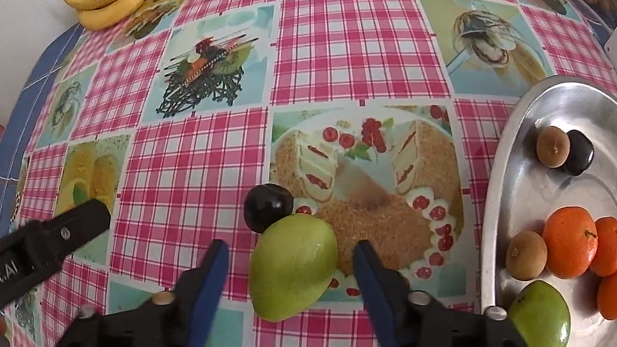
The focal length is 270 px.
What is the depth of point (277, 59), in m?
0.197
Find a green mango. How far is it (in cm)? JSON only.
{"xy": [292, 266], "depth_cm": 11.0}
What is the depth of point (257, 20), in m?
0.219
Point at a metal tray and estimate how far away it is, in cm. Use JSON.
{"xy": [509, 155], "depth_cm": 10.3}
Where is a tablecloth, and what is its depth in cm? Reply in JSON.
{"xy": [348, 48], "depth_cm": 18.5}
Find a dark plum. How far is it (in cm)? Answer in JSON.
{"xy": [268, 207], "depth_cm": 13.5}
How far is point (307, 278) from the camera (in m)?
0.110
